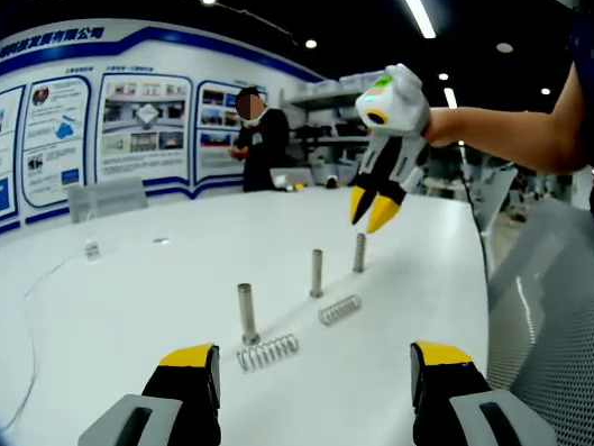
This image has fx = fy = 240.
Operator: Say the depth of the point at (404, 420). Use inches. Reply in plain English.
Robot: I'd say 4.2 inches.
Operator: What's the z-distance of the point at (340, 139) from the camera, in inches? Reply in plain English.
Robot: Its depth is about 91.8 inches.
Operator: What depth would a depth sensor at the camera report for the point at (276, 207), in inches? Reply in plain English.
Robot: The camera is 35.3 inches from the point at (276, 207).
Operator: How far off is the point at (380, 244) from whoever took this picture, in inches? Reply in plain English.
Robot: Roughly 18.9 inches.
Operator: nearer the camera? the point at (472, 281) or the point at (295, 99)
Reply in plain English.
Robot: The point at (472, 281) is closer.
